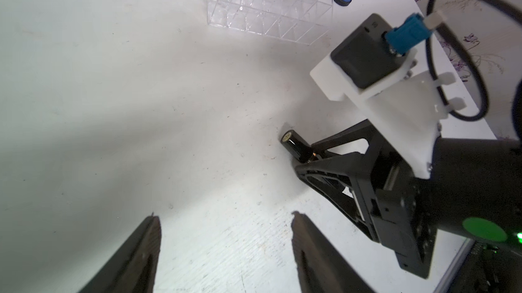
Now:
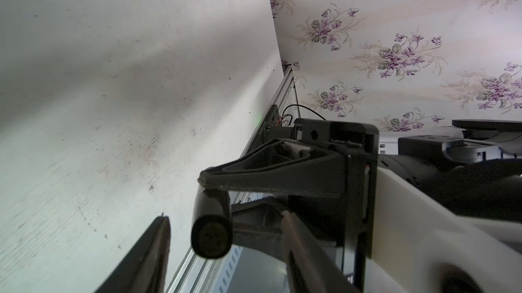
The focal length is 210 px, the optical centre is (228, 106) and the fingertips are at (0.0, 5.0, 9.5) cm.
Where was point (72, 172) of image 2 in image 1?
[239, 240]
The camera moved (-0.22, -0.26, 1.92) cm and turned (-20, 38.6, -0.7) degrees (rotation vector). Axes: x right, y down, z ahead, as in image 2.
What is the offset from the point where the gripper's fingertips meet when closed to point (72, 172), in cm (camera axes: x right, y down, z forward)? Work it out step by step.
Match in image 1: (239, 240)
Lens distortion: small
With the camera's turn undone = (239, 240) rotated by (20, -38.6, 0.7) degrees = (86, 166)
Shift in x = 86 - 72 = 14 px
Pixels from centre = 86 - 228 = -142 px
Depth = (focal length * move right - pixels from centre * move ahead) / shift = (210 * (-0.22) - (-142) * 1.92) / 14 = (-46.2 - (-272.64)) / 14 = 226.44 / 14 = 16.2 cm
Right of the camera: about -12.0 cm
Down from the camera: about 4.8 cm
Offset = (right, down, depth) - fingertips = (-12.0, 4.8, 16.2) - (0.0, 5.0, 9.5) = (-12.0, -0.2, 6.7) cm
Is that point where the fingertips would close? no
